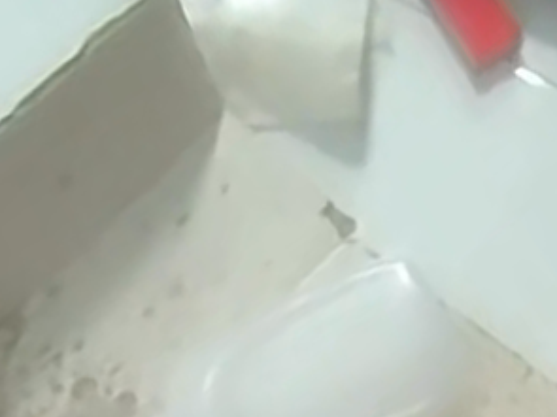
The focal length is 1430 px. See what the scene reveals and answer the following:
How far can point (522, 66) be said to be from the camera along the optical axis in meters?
0.373

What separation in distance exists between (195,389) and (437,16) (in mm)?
129

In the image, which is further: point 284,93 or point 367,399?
point 284,93

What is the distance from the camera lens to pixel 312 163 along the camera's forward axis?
1.189 feet

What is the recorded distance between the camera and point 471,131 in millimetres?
372

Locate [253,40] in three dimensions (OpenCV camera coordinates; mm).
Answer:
(-6, -42, 364)

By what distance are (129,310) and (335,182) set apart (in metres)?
0.061

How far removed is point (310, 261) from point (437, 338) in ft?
0.141

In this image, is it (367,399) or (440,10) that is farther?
(440,10)

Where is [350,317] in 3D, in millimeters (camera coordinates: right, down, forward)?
(16, 24, 313)

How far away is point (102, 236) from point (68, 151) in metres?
0.031

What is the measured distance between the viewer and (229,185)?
0.356 meters

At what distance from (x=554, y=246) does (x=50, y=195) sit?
5.04 inches

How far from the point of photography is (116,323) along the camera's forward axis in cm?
34.2

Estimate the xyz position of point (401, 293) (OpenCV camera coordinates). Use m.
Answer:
(0.027, 0.019, 0.320)

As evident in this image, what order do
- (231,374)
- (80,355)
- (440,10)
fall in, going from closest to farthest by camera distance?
(231,374), (80,355), (440,10)

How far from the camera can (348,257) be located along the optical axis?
350 mm

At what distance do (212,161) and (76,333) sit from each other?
5.4cm

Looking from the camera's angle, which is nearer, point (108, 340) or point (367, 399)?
point (367, 399)

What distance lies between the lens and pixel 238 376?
0.998 ft

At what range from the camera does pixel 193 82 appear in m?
0.349

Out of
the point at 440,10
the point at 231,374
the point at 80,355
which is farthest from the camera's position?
the point at 440,10

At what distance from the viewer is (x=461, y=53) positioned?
0.375 meters
